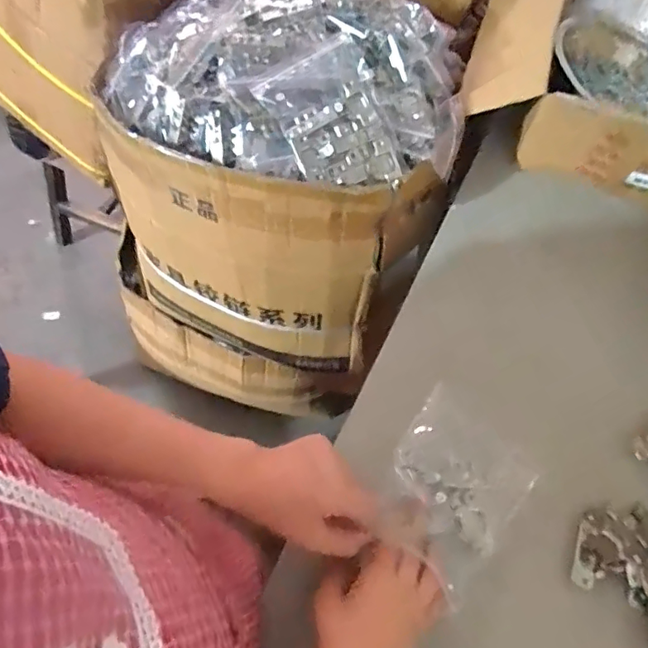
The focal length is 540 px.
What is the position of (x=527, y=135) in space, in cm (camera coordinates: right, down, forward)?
(26.5, -24.5, 70.0)

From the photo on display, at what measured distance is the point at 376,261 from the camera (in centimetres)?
74.8

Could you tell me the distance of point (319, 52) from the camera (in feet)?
2.128

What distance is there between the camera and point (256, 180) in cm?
62.7

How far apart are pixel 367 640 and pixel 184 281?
62.0 cm

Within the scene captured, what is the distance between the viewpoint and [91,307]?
1.487 metres

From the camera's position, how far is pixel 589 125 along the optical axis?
661mm

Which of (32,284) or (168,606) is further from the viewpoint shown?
(32,284)

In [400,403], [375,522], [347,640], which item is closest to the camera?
[347,640]

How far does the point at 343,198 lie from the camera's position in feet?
2.085

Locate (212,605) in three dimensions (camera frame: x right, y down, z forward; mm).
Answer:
(-80, 202, 386)

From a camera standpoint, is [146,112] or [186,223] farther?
[186,223]

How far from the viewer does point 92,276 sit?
5.029ft

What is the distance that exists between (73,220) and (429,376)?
1253 millimetres

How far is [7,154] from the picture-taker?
5.677ft

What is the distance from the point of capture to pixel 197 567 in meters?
0.408

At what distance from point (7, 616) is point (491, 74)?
0.777 metres

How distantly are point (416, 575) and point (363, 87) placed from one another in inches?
21.07

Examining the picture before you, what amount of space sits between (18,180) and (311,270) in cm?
140.8

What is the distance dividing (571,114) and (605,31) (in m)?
0.202

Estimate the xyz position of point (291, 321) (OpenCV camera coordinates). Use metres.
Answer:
(-0.052, -0.004, 0.868)

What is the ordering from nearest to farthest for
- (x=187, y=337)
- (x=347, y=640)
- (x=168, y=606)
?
(x=168, y=606)
(x=347, y=640)
(x=187, y=337)

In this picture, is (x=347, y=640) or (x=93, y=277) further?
(x=93, y=277)
